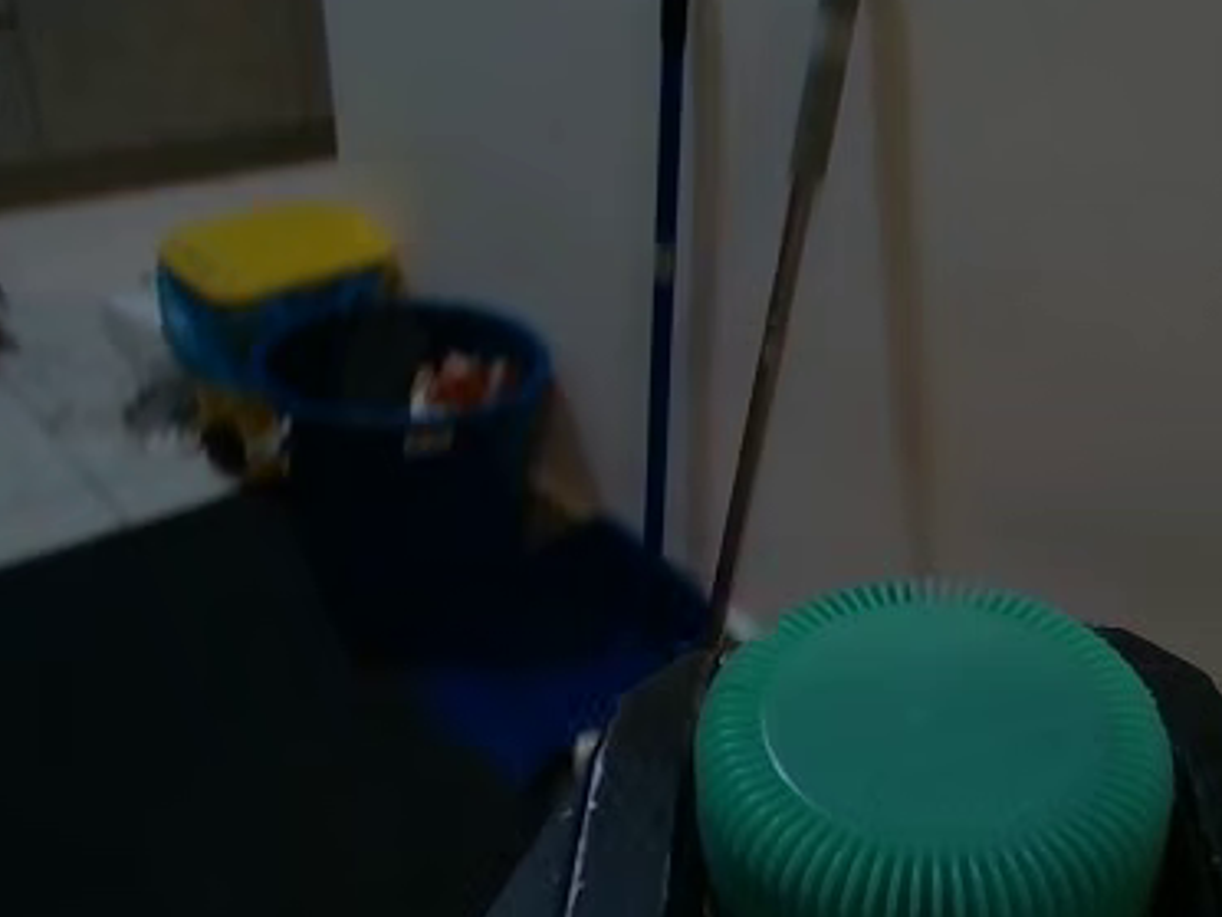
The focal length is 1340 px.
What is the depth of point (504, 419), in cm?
128.6
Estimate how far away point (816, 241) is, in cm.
105.4
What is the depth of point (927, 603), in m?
0.087
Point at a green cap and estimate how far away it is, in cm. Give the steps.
Pixel: (934, 770)
Edge pixels: (701, 826), (1167, 826)
Span in the image = 1167 - 701 = 466 px
True span: about 2.6 cm
Depth = focal length * true span / span in the image = 1340 * 2.6 / 466 = 7.5 cm
